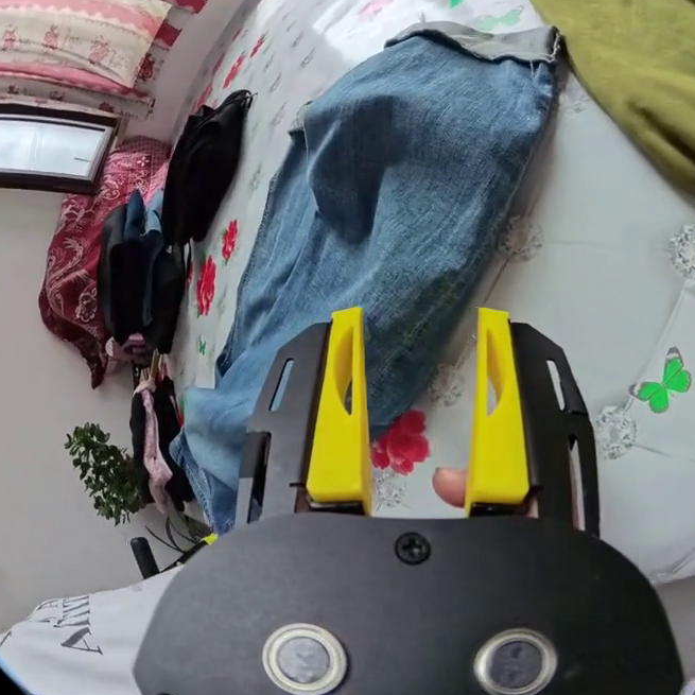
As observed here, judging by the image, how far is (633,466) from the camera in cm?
11.2

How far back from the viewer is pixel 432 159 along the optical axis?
15.7cm

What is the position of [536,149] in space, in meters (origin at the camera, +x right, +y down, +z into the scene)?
(0.120, -0.130, 0.141)

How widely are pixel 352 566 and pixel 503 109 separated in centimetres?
23.0

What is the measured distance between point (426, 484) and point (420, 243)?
0.188 meters

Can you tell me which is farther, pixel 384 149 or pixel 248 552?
pixel 384 149

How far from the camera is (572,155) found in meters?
0.125

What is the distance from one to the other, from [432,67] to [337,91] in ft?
0.246

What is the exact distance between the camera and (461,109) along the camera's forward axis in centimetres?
14.0

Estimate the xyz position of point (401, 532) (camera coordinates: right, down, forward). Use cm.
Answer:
(0.9, 3.5, 5.0)

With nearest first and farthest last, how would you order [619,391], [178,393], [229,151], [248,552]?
[248,552] < [619,391] < [229,151] < [178,393]

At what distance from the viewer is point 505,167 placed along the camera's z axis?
13.8 cm

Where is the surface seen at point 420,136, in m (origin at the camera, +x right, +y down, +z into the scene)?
(0.042, -0.134, 0.155)

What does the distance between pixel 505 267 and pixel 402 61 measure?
0.179m

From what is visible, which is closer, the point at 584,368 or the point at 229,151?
the point at 584,368

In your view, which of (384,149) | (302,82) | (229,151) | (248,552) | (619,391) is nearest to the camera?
(248,552)

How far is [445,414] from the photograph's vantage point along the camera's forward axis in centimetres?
21.3

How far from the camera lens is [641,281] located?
0.107m

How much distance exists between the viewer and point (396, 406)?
0.717ft

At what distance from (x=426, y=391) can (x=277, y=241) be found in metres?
0.270

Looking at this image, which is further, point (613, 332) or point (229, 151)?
point (229, 151)

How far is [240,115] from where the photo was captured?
1.687 feet

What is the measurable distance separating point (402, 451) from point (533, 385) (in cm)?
18.5
